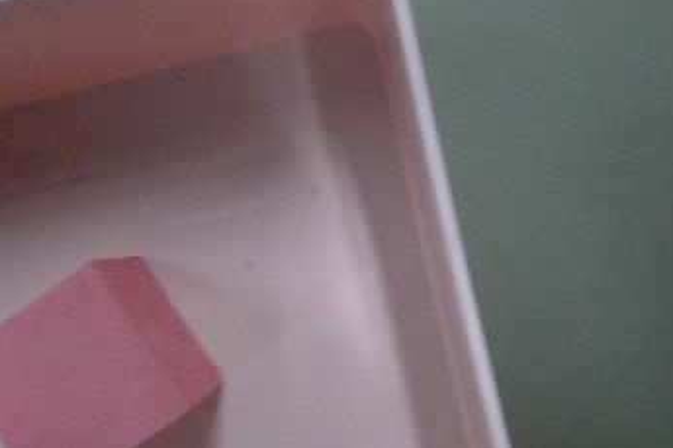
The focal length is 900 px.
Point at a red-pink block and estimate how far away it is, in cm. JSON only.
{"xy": [92, 368], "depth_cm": 30.9}
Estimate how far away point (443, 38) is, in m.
0.357
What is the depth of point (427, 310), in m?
0.361
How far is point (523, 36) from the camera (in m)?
0.354
